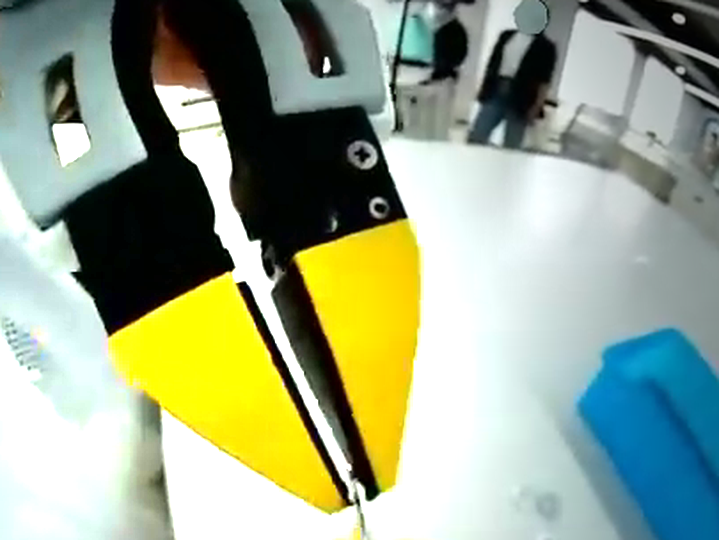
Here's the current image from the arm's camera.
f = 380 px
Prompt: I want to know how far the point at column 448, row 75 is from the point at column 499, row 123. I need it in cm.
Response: 41.6 cm or so.

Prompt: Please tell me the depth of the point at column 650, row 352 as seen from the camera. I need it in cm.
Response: 23.3 cm from the camera.

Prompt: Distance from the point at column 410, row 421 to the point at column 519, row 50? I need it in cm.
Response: 223.3 cm

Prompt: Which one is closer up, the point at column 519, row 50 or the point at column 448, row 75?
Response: The point at column 519, row 50 sits closer.

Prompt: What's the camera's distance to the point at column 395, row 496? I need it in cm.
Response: Roughly 17.1 cm from the viewpoint.

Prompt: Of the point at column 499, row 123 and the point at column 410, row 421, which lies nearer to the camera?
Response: The point at column 410, row 421 sits closer.

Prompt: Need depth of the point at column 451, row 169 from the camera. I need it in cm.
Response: Depth: 60.5 cm.

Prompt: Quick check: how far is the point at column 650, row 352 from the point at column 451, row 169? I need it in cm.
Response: ~44.2 cm

